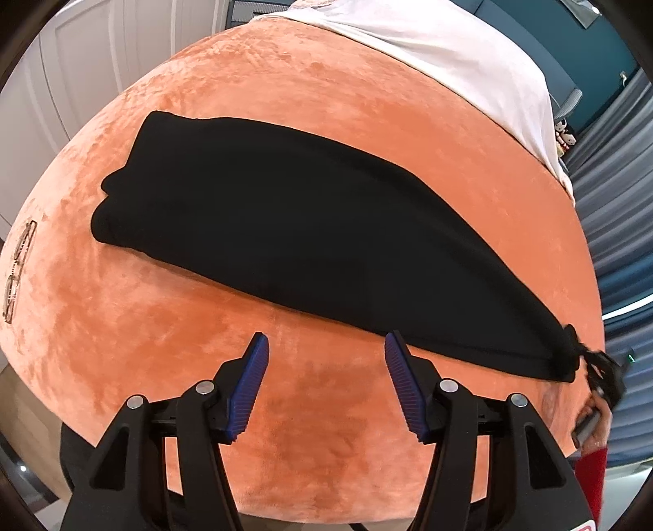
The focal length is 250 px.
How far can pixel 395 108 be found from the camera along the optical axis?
46.5 centimetres

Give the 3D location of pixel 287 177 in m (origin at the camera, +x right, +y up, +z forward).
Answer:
(-0.050, 0.112, 0.283)

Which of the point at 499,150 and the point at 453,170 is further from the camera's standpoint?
the point at 499,150

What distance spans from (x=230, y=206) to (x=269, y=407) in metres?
0.209

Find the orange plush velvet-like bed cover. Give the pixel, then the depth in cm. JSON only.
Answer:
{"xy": [327, 102], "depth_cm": 39.6}

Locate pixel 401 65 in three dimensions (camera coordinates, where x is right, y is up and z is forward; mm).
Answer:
(252, 719, 628)

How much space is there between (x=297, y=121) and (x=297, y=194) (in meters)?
0.172

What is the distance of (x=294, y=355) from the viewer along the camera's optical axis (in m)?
0.235

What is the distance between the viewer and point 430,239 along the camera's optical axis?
1.036 feet

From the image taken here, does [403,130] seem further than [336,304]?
Yes

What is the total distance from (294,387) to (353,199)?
0.224m

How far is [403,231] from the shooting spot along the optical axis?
305 millimetres

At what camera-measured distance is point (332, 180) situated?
0.299 m

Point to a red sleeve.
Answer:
[592,478]

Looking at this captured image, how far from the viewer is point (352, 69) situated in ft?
1.614

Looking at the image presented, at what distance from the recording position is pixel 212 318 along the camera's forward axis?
0.221 metres

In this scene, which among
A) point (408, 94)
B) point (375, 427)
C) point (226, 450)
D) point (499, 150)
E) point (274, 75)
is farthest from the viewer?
point (499, 150)

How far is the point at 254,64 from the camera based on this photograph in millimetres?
387

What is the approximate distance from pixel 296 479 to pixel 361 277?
0.761 feet
